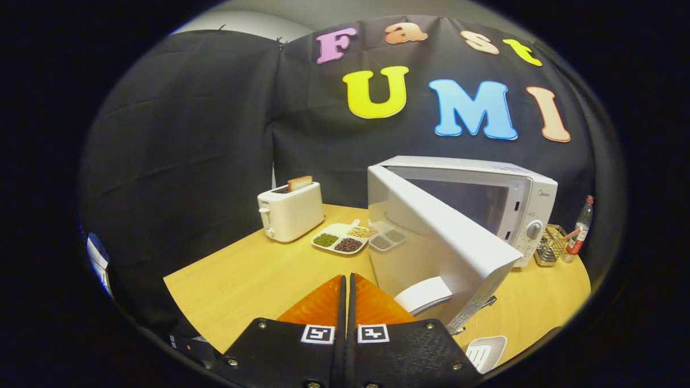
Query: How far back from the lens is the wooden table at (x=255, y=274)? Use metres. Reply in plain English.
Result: Looks like 0.380 metres.
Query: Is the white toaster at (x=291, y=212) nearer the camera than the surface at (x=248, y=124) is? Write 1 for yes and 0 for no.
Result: 1
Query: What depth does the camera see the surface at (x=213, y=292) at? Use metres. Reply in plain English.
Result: Roughly 0.296 metres from the viewpoint.
